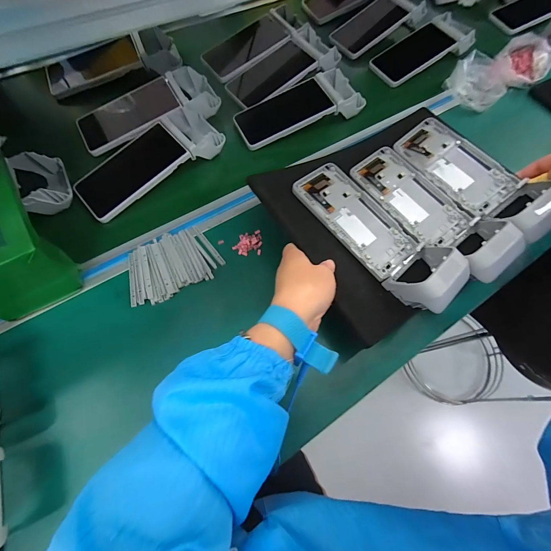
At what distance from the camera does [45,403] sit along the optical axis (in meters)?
0.329

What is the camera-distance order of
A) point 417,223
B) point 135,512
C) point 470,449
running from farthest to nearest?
point 470,449, point 417,223, point 135,512

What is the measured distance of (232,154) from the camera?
1.699 feet

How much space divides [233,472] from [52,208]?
40.9 centimetres

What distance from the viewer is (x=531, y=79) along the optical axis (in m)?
0.590

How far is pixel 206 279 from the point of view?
384mm

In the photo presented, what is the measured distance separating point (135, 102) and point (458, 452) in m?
1.460

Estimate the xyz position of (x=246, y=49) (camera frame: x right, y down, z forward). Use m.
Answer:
(-0.072, -0.562, 0.727)

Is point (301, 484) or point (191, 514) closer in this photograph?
point (191, 514)

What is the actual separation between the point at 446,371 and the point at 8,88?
1549 mm

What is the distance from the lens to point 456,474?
3.339ft

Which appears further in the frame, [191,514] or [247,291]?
[247,291]

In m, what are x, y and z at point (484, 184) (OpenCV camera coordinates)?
(0.291, -0.126, 0.407)

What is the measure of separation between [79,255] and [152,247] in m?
0.140

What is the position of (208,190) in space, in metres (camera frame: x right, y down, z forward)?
(-0.119, -0.150, 0.515)

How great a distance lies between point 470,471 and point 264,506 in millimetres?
1003

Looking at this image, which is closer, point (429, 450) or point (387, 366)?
point (387, 366)

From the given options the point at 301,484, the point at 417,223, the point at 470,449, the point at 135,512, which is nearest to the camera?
the point at 135,512

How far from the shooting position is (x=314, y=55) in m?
0.531

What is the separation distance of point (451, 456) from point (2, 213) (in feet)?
4.460

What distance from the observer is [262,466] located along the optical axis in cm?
20.6

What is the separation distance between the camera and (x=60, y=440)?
31.7 centimetres

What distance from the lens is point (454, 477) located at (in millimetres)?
1018
